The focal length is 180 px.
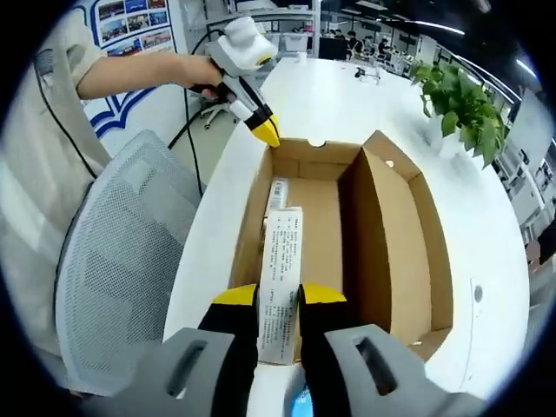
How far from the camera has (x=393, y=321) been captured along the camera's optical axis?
12.5 centimetres

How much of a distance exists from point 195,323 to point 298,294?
195mm

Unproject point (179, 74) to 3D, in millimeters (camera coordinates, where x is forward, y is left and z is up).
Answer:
(178, 138, 183)

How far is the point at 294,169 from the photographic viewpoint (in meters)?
0.322

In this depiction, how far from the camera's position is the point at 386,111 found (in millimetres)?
536

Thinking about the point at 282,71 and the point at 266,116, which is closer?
the point at 266,116

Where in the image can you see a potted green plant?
(465, 100)

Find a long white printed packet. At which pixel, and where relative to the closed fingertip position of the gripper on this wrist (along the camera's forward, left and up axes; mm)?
(281, 252), offset (-3, 10, 23)

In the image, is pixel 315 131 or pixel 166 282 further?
pixel 315 131

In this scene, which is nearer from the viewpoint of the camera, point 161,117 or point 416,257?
point 416,257

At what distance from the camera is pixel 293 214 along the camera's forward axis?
0.138m

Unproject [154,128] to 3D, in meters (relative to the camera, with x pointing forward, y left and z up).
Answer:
(1.380, 1.225, 0.760)

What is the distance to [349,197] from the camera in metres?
0.292

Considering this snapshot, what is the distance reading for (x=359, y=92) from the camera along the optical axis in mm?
637

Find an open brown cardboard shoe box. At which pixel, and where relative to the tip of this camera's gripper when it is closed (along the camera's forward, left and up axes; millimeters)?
(391,226), offset (65, -126, 30)

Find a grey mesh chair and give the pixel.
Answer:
[122, 261]

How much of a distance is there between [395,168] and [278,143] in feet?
0.734

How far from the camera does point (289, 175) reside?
333mm

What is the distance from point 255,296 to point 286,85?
795 millimetres

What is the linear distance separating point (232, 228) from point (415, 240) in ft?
0.973

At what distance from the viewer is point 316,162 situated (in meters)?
0.303
